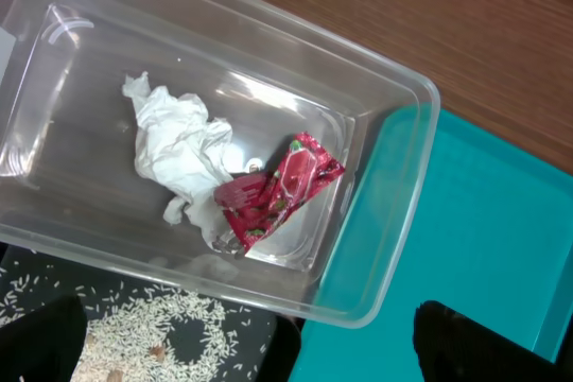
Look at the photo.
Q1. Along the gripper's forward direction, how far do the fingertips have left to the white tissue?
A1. Counting only the direction the gripper points, the white tissue is ahead of the jaw tips by 18cm.

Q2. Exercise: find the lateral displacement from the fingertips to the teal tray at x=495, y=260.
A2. The left-right offset of the teal tray with respect to the end effector is 27cm to the right.

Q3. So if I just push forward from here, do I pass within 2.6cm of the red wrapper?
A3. No.

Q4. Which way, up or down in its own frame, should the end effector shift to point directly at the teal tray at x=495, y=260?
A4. In the tool frame, pointing straight at the teal tray at x=495, y=260 requires the gripper to move down.

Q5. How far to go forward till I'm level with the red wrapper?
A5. The approach depth from the fingertips to the red wrapper is about 19cm.

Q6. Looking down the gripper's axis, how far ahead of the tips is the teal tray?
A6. Only counting the approach direction, the teal tray is forward of the fingertip plane by 24cm.

